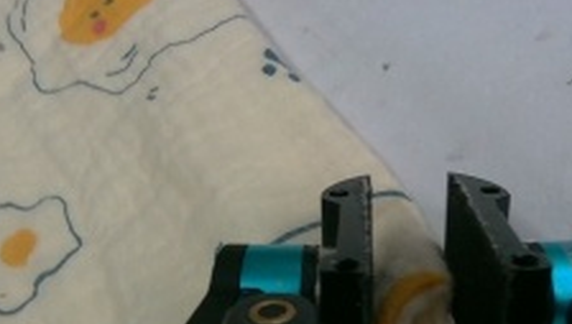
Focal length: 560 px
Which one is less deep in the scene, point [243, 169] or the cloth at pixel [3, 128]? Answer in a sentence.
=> When point [243, 169] and the cloth at pixel [3, 128] are compared by distance to the camera, the closer is point [243, 169].
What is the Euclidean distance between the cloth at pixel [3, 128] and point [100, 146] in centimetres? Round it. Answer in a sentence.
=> From the cloth at pixel [3, 128] to point [100, 146] it is 5 cm.
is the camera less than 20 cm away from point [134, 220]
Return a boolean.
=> True
